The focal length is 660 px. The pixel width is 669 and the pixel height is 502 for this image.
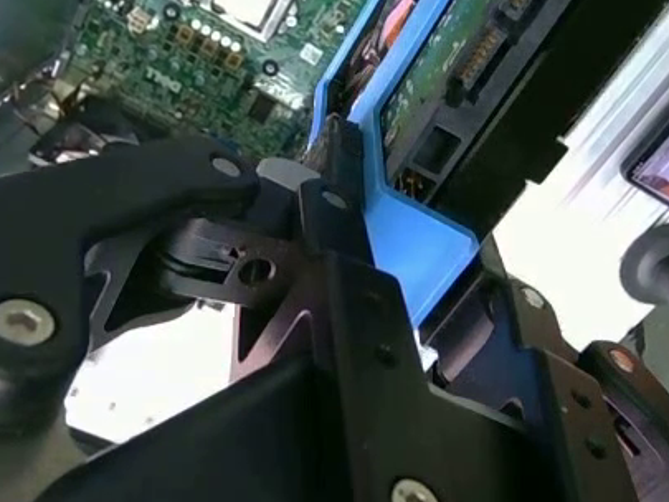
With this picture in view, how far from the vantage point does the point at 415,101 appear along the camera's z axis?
140 mm

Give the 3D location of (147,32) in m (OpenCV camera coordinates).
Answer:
(-0.126, -0.149, 0.441)

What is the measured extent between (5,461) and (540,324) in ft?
0.29

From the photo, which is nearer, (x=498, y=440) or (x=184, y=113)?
(x=498, y=440)

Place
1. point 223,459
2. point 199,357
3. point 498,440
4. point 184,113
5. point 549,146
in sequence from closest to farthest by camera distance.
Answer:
point 223,459 < point 498,440 < point 549,146 < point 184,113 < point 199,357

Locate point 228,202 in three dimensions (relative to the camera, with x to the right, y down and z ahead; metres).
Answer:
(-0.017, -0.008, 0.104)

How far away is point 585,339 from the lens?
1.959 ft

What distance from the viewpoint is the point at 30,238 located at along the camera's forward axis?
0.253ft

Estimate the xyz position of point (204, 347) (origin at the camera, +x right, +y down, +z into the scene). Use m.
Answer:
(-0.121, 0.089, 0.613)

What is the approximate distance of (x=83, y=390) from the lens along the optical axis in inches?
25.56

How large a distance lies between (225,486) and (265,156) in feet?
1.43

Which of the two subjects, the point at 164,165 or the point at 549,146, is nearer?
the point at 164,165

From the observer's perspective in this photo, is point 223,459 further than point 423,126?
No

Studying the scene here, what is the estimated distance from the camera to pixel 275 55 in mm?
447

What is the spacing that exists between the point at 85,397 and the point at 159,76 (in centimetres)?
35.2

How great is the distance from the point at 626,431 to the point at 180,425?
0.256 ft

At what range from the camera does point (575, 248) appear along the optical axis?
0.54m

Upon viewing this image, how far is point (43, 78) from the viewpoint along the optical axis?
1.440ft

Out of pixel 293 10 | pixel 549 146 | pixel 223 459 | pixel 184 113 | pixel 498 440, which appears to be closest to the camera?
pixel 223 459

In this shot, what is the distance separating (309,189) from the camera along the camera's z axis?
11.6cm

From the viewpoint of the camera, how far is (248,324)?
0.360ft

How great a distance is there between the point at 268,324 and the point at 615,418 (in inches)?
2.43

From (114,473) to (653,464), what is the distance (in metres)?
0.09
